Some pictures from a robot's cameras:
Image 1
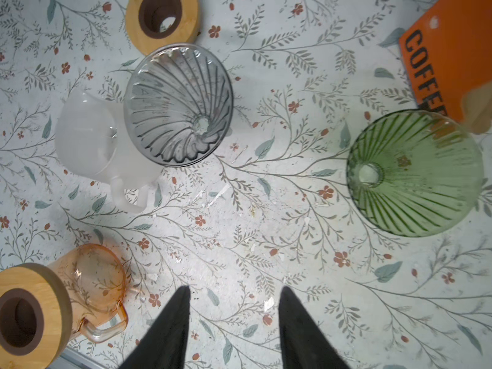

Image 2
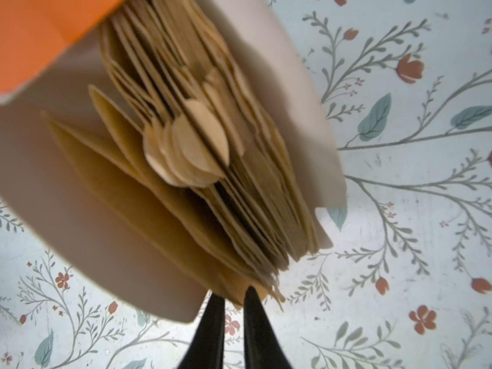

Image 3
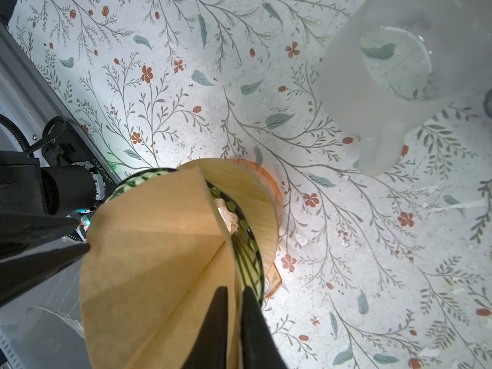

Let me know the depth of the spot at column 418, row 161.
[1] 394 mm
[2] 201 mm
2
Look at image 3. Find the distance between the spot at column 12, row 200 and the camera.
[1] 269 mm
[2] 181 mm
2
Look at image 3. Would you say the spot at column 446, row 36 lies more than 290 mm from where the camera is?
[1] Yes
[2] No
2
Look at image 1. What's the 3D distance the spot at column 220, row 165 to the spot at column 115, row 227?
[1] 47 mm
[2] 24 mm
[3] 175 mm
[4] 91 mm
3
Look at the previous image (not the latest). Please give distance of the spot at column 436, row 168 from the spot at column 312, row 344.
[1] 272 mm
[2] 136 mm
2
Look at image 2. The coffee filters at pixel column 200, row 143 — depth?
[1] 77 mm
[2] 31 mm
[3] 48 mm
3
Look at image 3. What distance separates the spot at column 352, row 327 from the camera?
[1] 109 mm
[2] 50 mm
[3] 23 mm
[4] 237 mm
4
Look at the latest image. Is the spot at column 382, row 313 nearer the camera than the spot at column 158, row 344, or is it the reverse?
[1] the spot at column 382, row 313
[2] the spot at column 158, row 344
2
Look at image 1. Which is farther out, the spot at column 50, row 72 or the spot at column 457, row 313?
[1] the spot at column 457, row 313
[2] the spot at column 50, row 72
2
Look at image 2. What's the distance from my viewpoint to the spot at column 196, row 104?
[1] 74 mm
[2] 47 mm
2
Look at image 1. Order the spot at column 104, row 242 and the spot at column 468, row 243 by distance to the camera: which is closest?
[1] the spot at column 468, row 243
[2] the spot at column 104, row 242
1
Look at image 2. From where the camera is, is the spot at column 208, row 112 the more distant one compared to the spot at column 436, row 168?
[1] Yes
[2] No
2
